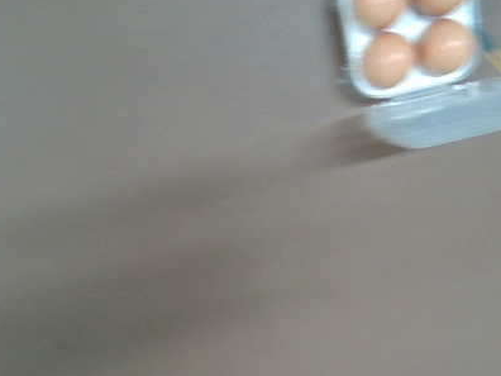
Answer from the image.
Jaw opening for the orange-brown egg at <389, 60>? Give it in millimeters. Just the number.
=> 37
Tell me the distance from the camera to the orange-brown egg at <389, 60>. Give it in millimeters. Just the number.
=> 373
